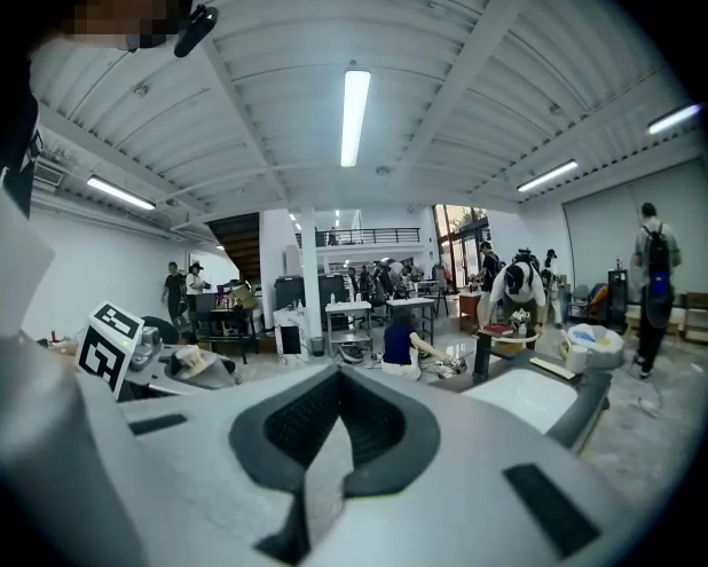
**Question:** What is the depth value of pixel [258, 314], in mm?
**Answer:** around 2912 millimeters

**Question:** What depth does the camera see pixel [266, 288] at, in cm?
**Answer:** around 290.0 centimeters

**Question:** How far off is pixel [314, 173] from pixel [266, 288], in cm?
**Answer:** around 210.5 centimeters

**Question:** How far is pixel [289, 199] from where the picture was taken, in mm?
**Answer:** around 2694 millimeters

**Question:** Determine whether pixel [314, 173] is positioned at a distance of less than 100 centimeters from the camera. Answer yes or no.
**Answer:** no

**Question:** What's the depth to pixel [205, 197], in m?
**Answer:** around 2.255 meters

